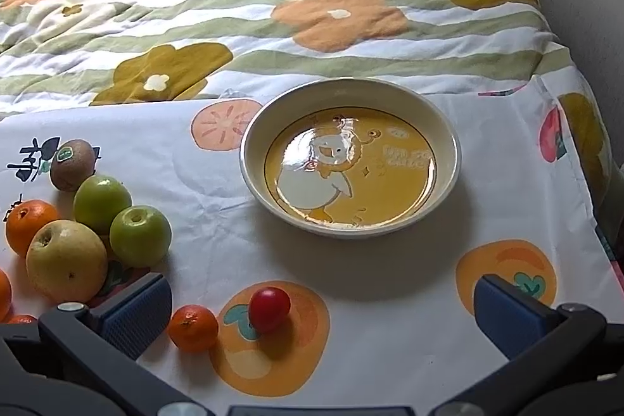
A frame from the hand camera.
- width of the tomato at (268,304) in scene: 3.0 cm
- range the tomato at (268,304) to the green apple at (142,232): 11.7 cm
